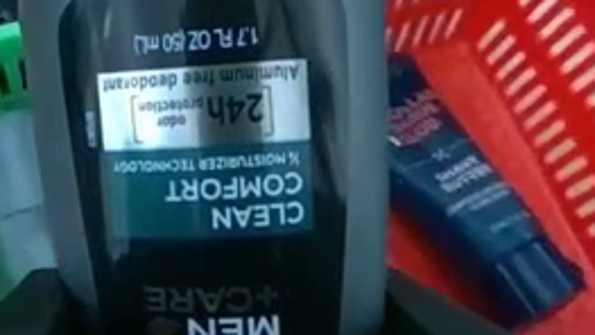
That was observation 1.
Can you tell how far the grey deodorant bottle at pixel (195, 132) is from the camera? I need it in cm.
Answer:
approx. 8.0 centimetres
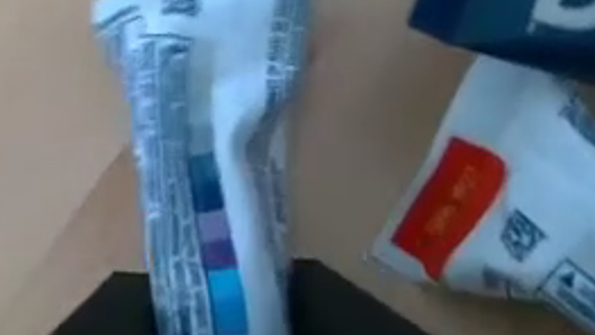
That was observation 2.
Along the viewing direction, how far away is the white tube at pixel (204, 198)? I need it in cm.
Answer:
approx. 8.9 centimetres
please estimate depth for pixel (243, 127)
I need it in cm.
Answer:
approx. 9.1 centimetres
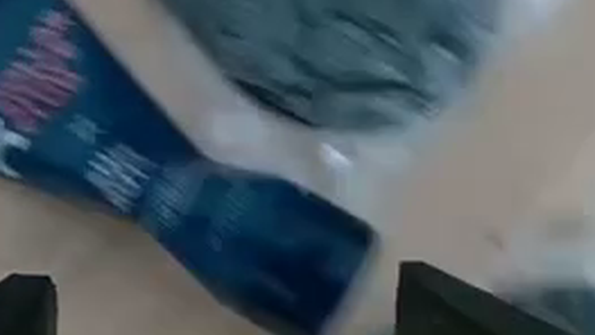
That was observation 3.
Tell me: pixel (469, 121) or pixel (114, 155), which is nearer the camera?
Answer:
pixel (114, 155)
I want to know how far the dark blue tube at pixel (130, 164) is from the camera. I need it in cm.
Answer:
approx. 13.0 centimetres
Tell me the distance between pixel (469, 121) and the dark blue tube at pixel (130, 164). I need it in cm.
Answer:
approx. 8.8 centimetres
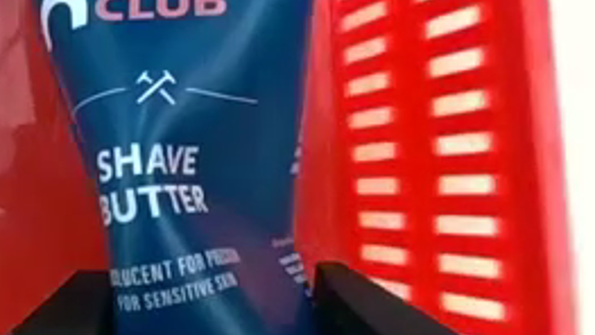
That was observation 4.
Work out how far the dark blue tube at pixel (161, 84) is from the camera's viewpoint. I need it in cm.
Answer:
approx. 8.0 centimetres
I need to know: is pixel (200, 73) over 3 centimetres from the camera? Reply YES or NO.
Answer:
YES
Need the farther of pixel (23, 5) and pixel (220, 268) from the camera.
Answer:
pixel (23, 5)
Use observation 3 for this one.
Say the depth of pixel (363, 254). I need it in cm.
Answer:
approx. 13.3 centimetres
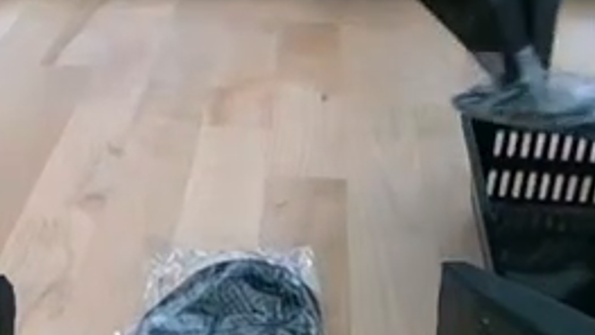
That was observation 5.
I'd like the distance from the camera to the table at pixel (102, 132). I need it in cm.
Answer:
approx. 47.7 centimetres
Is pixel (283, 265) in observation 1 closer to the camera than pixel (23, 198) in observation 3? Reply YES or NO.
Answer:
YES
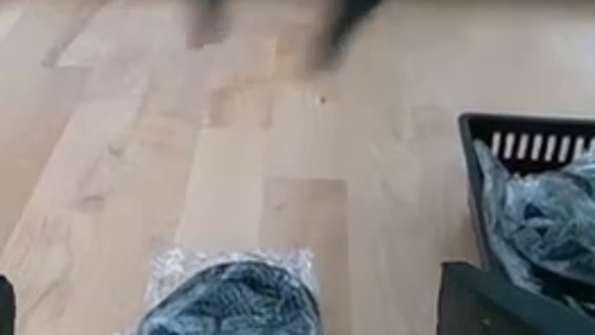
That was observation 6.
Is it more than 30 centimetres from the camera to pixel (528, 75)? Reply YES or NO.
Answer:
YES
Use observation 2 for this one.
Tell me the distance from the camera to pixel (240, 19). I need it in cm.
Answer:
approx. 9.2 centimetres
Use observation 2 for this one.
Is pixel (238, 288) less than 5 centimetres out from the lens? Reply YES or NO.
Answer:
NO
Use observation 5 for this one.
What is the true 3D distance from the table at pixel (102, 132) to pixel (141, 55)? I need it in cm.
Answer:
approx. 10.8 centimetres
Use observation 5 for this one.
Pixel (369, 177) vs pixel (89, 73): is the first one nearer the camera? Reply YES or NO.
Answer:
YES
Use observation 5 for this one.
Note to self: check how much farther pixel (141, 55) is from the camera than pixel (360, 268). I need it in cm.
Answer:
approx. 17.4 centimetres
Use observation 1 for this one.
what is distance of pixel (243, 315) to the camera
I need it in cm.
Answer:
approx. 8.5 centimetres
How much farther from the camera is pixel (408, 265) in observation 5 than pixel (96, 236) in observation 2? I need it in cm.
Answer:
29.0 centimetres
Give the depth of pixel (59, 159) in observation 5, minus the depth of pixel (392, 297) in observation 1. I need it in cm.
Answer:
35.6 centimetres
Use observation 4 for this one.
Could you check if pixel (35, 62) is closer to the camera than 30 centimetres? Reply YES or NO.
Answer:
YES
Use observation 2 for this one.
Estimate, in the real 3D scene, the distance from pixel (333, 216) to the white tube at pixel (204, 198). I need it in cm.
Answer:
approx. 2.2 centimetres
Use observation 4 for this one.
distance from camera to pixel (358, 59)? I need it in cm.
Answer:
approx. 15.4 centimetres
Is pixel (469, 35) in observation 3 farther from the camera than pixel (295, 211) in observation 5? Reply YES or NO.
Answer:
NO
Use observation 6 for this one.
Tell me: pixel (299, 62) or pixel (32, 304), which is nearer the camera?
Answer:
pixel (32, 304)
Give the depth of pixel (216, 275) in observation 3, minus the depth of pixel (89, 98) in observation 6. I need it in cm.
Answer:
-38.6 centimetres
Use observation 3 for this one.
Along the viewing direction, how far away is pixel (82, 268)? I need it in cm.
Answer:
approx. 15.0 centimetres
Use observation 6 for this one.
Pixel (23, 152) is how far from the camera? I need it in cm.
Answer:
approx. 45.5 centimetres
